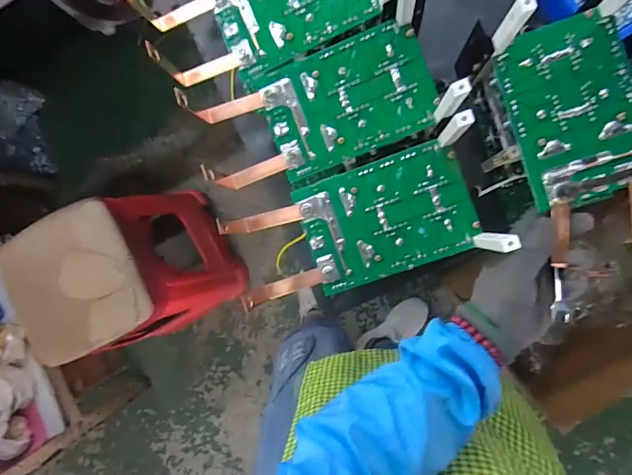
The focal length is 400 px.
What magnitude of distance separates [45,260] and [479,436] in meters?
0.919

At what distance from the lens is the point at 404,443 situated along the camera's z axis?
1.078 ft

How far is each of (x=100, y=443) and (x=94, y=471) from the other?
3.70 inches

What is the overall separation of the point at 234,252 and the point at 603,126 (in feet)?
3.781

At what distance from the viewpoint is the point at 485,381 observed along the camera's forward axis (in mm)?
354

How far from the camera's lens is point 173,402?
4.494 ft

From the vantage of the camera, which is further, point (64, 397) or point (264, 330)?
point (264, 330)

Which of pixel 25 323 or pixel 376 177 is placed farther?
pixel 25 323

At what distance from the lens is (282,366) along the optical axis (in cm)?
80.9

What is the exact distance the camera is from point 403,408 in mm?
350

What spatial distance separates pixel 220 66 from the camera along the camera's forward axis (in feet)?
1.374

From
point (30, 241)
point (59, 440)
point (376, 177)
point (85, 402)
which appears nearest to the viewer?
point (376, 177)

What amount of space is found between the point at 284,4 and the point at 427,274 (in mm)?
934

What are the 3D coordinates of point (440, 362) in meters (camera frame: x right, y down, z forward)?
(0.109, 0.109, 0.353)

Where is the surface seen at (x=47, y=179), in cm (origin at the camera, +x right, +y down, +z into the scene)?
(-92.1, -20.0, 138.4)

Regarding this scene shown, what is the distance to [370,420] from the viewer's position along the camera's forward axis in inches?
13.19

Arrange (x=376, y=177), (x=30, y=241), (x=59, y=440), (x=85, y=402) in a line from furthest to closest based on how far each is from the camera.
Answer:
1. (x=85, y=402)
2. (x=59, y=440)
3. (x=30, y=241)
4. (x=376, y=177)

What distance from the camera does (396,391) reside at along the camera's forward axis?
360 mm

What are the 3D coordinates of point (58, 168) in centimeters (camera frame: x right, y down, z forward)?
(-85.9, -22.9, 134.7)

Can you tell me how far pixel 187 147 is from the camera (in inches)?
50.38

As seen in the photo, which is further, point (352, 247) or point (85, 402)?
point (85, 402)

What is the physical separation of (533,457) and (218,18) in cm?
63.0

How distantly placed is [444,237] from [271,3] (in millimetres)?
293
